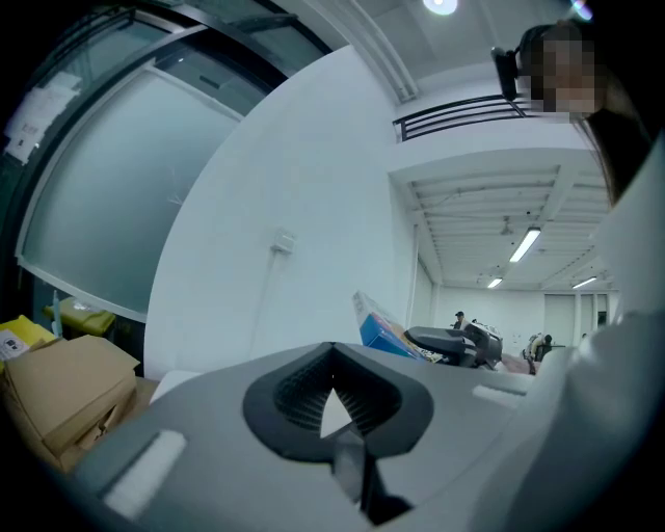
est. distance point x=344, y=259 to point x=409, y=254 (centimeters): 143.9
distant one of point x=327, y=256, point x=357, y=328: point x=357, y=328
distance camera to point x=444, y=266 (centimeters): 384.1
camera depth of point x=321, y=126 (centimeters): 71.7
point x=409, y=254 depth estimate (centimeters): 195.1
